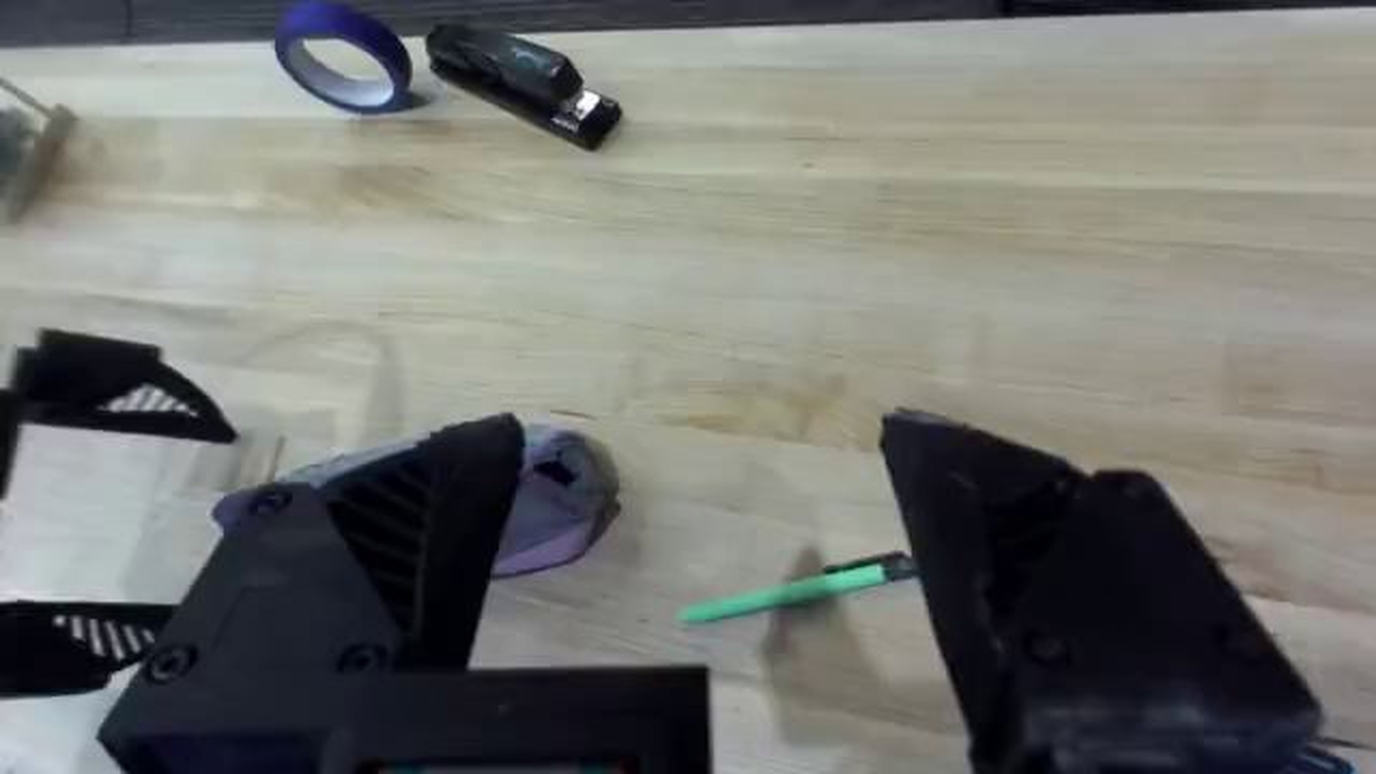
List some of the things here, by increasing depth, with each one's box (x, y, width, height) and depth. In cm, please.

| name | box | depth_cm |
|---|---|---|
| green pen | [679, 553, 239, 71] | 41.1 |
| black stapler | [426, 24, 195, 126] | 55.6 |

